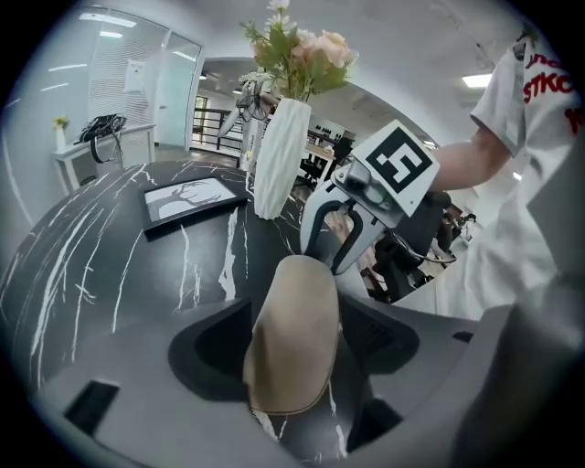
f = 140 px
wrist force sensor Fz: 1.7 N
(1) What's the z-distance of the point located at [293, 338] from the camera? Report lengths in centimetres.
Solution: around 8 centimeters
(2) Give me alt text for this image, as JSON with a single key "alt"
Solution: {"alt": "Fisheye view of two grippers at a tan object over a dark marbled table with a flower vase and a framed picture"}
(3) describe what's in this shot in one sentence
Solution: A wrist-view fisheye shot of a dark marbled table with a tan rounded object between the near gripper's jaws, a second gripper with a black-and-white marker, a white vase of flowers and a framed picture, with a person in a white shirt on the right.
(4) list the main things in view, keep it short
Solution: table, tan object, grippers, marker, vase, flowers, framed picture, person
(5) At what distance from the camera does pixel [283, 340] appear? Report lengths in centimetres.
Solution: around 8 centimeters
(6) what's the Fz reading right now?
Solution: 1.7 N
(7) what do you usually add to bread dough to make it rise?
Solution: yeast
